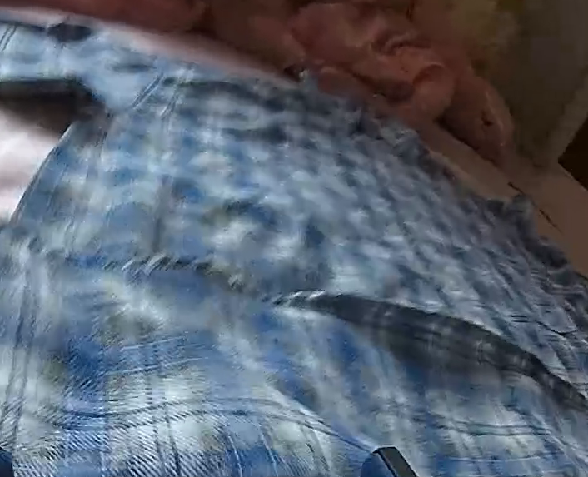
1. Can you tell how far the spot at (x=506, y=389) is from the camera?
~294 millimetres.
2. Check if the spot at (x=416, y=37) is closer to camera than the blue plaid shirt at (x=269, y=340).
No.
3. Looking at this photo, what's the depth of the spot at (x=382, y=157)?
~614 millimetres.
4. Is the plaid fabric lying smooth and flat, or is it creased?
Creased, with folds
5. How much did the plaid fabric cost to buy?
The photo doesn't show what the plaid fabric cost, so I can't tell.
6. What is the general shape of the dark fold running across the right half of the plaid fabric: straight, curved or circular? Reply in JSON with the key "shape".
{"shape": "curved"}
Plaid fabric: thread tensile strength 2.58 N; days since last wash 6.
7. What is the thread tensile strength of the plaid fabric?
2.58 N
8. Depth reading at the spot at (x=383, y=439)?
~203 millimetres.
